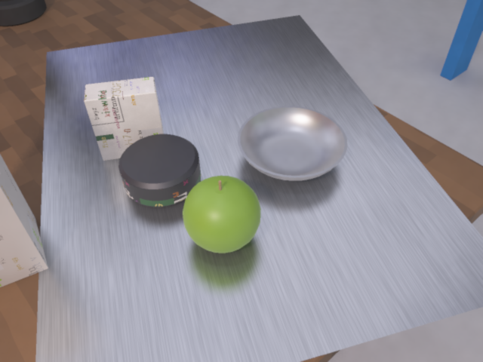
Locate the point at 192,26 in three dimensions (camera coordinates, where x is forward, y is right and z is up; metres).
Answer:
(0.746, -0.083, 0.260)

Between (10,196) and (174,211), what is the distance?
15.7 cm

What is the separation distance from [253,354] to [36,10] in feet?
2.262

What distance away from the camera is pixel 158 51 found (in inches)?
27.09

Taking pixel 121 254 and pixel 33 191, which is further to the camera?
pixel 33 191

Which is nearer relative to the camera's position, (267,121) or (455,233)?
(455,233)

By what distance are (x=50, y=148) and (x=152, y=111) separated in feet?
0.486

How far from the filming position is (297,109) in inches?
21.29

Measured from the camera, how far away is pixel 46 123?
0.568 m

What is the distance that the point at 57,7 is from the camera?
80.1cm

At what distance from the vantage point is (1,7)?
0.727m

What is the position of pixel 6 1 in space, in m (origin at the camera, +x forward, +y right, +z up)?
(0.739, -0.391, 0.299)

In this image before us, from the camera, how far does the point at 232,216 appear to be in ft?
1.258

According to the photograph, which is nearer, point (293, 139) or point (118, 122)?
point (118, 122)

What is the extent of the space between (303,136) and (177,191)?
175 millimetres

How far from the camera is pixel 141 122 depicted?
490 millimetres

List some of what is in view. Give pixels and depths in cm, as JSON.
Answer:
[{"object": "can", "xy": [160, 170], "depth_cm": 45.7}]

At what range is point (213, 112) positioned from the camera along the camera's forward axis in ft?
1.902
